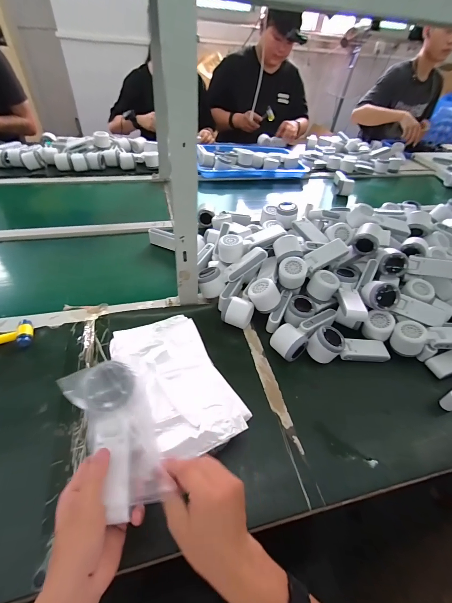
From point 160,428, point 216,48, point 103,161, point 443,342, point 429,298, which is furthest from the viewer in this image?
point 216,48

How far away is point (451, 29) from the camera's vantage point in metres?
1.308

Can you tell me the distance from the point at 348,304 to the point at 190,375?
13.72 inches

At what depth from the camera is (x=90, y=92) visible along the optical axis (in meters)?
1.986

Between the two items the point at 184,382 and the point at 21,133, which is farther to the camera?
the point at 21,133

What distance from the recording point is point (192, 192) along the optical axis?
0.473m

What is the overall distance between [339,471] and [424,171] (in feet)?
4.795

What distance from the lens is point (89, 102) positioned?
202.7 cm

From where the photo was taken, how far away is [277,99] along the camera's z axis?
161.0cm

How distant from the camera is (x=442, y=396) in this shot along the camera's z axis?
526mm

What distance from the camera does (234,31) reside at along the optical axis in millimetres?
2094

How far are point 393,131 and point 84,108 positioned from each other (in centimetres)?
205.0

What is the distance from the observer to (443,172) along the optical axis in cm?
131.0

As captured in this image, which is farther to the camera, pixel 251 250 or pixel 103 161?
pixel 103 161

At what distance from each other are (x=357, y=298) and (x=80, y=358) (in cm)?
55.1

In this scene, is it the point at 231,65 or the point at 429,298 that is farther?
the point at 231,65

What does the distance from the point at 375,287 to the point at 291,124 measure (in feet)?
4.050

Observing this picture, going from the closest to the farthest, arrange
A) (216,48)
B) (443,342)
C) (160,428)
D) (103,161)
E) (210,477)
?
1. (210,477)
2. (160,428)
3. (443,342)
4. (103,161)
5. (216,48)

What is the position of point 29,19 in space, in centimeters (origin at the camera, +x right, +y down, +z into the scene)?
(-127.0, -182.3, 186.6)

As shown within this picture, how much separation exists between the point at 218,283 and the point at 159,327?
0.178m

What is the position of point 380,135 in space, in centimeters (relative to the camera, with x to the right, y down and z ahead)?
(89.9, -96.7, 168.2)

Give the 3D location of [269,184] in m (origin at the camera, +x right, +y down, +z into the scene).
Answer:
(0.182, -0.487, 1.206)

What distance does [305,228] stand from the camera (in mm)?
722
